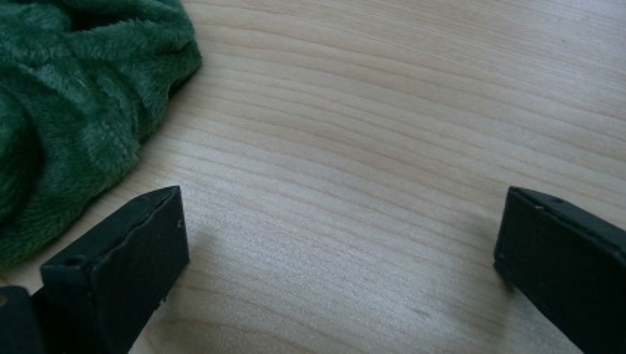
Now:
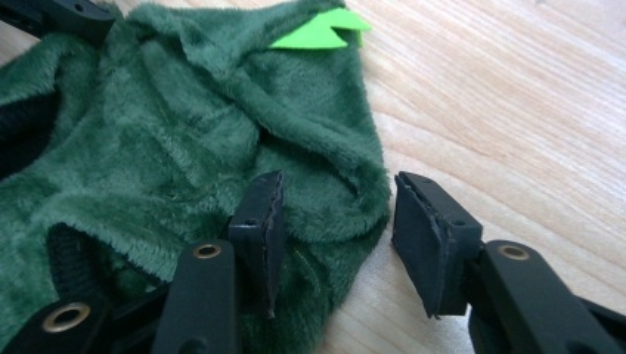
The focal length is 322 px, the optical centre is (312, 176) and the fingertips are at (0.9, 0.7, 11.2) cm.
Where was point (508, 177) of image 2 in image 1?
[298, 22]
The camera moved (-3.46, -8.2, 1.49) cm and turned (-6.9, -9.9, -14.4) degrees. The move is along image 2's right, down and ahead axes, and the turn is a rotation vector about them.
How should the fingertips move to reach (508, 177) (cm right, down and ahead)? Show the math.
Same point in image 1: (298, 22)
Lens distortion: small
Corrected for the turn = (298, 22) rotated by (6.9, 9.9, 14.4) degrees = (402, -23)
Disparity in y = -23 - 177 = -200 px
Pixels from centre = -23 - 176 = -199 px
Depth = (focal length * move down - pixels from centre * move ahead) / disparity = (322 * (-8.2) - (-199) * 1.49) / (-200) = (-2640.4 - (-296.51)) / (-200) = -2343.89 / (-200) = 11.7 cm
Right of the camera = (x - centre x) * depth / focal length = (508 - 312) * 11.7 / 322 = 7.1 cm
Down from the camera = (y - centre y) * depth / focal length = (177 - 176) * 11.7 / 322 = 0.0 cm
Offset = (right, down, depth) - fingertips = (7.1, 0.0, 11.7) - (0.9, 0.7, 11.2) = (6.2, -0.7, 0.5) cm
Is that point where the fingertips would close? no
